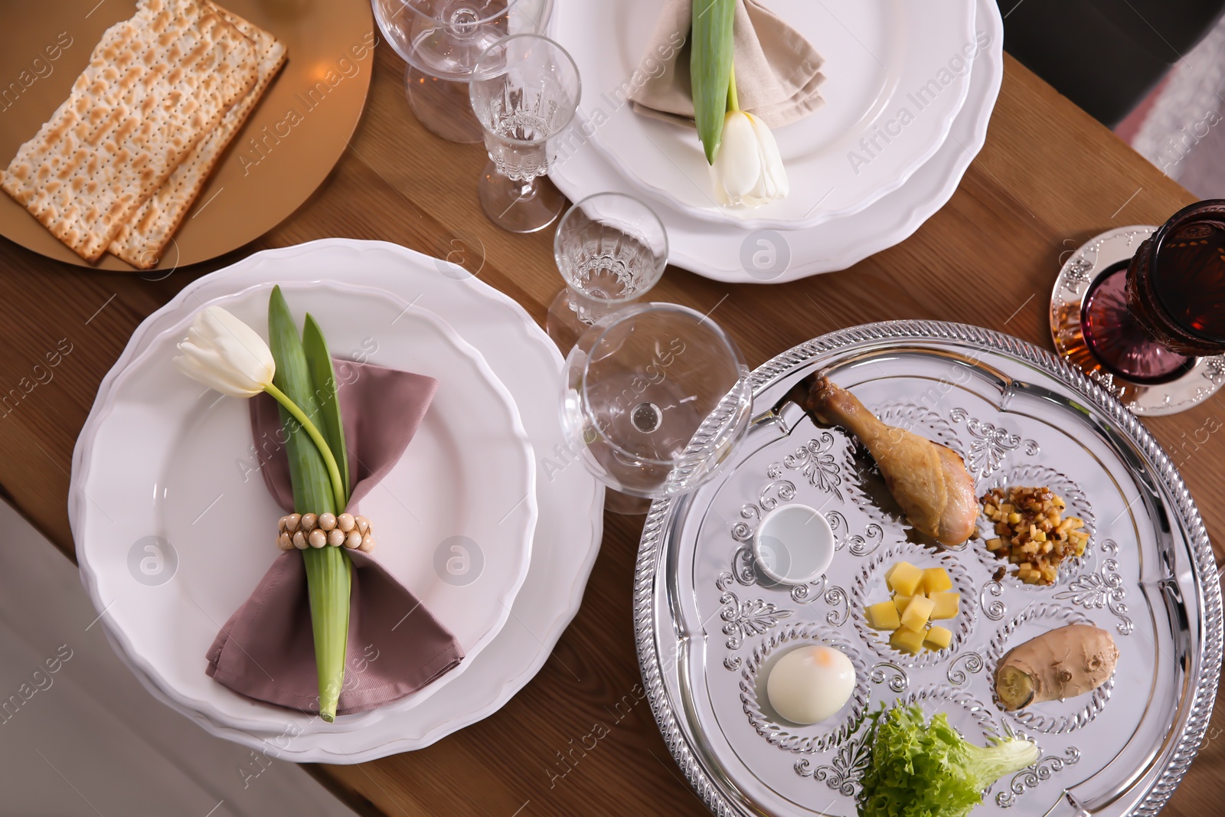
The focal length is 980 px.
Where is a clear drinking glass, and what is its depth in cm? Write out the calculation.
Position in the image: (654, 400)
Edge pixels: (625, 510), (681, 306)
Span in the image = √((681 - 625)² + (510 - 306)²) = 212 px
Physical span ≈ 11.9 cm
Distance = focal length × physical span / span in the image = 980 × 11.9 / 212 = 55.0 cm
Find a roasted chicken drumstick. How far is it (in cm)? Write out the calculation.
Position in the image: (906, 465)
Edge pixels: (815, 382), (974, 528)
Span in the image = √((974 - 815)² + (528 - 382)²) = 216 px
Physical span ≈ 12.8 cm
Distance = focal length × physical span / span in the image = 980 × 12.8 / 216 = 58.1 cm
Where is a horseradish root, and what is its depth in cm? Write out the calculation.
Position in the image: (1056, 667)
Edge pixels: (996, 687), (1114, 645)
Span in the image = √((1114 - 996)² + (687 - 645)²) = 125 px
Physical span ≈ 7.5 cm
Distance = focal length × physical span / span in the image = 980 × 7.5 / 125 = 58.8 cm
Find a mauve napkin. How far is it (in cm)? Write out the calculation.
Position in the image: (377, 596)
Edge pixels: (315, 710), (369, 365)
Span in the image = √((369 - 315)² + (710 - 365)²) = 349 px
Physical span ≈ 19.0 cm
Distance = focal length × physical span / span in the image = 980 × 19.0 / 349 = 53.4 cm
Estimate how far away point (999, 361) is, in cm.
60.4
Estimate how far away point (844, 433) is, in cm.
59.4
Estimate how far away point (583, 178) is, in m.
0.583
